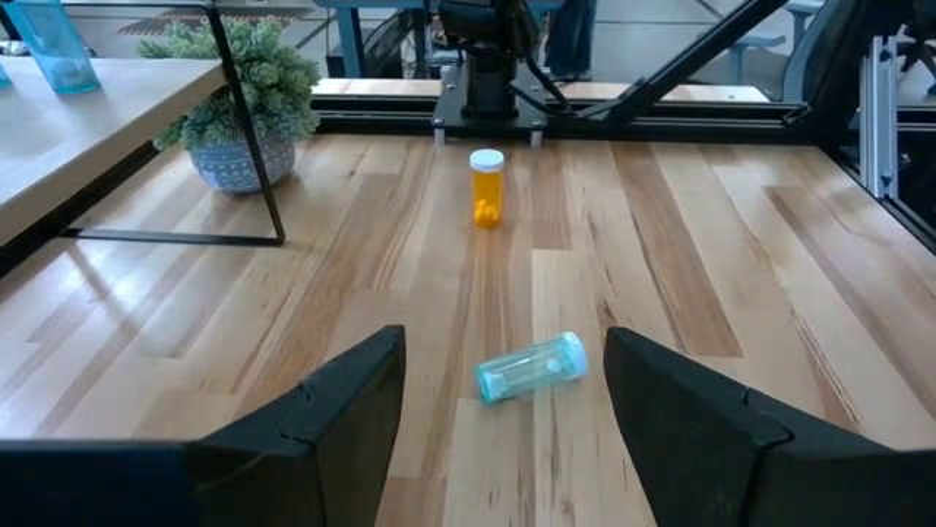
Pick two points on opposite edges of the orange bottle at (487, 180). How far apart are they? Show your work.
Physical span: about 6.6 cm
Opposite edges: (487, 148), (487, 227)
Span in pixels = 227 - 148 = 79 px
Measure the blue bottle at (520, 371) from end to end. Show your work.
Physical span: about 6.4 cm
Opposite edges: (477, 386), (584, 351)
Span in pixels = sqrt((584 - 477)^2 + (386 - 351)^2) = 113 px
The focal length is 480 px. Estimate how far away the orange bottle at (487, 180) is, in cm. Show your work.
Depth = focal length * physical span / span in pixels = 480 * 6.6 / 79 = 40.1 cm
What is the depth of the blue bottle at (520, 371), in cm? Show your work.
Depth = focal length * physical span / span in pixels = 480 * 6.4 / 113 = 27.2 cm
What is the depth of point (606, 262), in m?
0.37
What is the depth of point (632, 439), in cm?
9.3
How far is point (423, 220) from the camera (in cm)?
41.7
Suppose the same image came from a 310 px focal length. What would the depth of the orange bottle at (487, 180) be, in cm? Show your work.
Depth = focal length * physical span / span in pixels = 310 * 6.6 / 79 = 25.9 cm
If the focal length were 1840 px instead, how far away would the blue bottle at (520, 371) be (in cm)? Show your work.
Depth = focal length * physical span / span in pixels = 1840 * 6.4 / 113 = 104.2 cm
